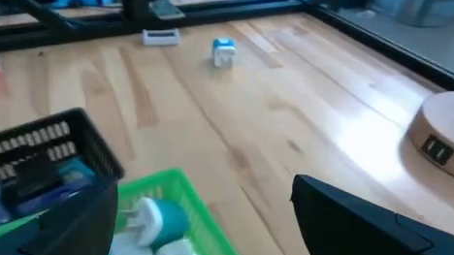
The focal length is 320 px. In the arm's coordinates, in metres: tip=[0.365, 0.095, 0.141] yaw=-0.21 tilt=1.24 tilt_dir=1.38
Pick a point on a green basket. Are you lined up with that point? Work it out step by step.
Green basket: at (167, 185)
Going straight down, the gripper lands: below the image
Gap right in the image ≈ -0.028 m
Gap up in the image ≈ 0.097 m
Image right, in the arm's axes = (cos(yaw), sin(yaw)) = (cos(-0.21), sin(-0.21)) = (0.978, -0.208)
Image up, in the arm's axes = (-sin(yaw), cos(yaw)) = (0.208, 0.978)
Move = gap right * image right + gap up * image up = -0.028 * (0.978, -0.208) + 0.097 * (0.208, 0.978) = (-0.007, 0.101) m
New position = tip + move = (0.365, 0.095) + (-0.007, 0.101) = (0.358, 0.196) m
Distance to move = sqrt((-0.007)^2 + 0.101^2) = 0.101 m
Lined up (within 0.02 m)? 0.101 >= 0.02, so no
